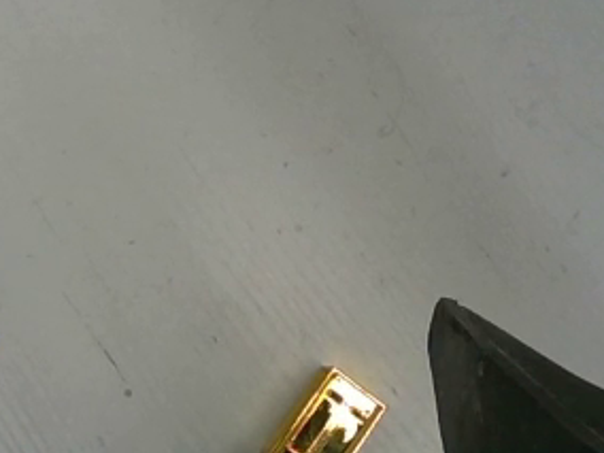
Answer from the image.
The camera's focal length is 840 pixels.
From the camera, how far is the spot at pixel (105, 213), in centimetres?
29.4
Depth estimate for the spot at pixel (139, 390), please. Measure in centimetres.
28.5
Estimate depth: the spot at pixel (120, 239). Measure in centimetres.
29.3
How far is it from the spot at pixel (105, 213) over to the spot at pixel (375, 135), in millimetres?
103
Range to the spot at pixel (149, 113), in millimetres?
302
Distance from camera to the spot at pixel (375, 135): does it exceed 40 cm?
No
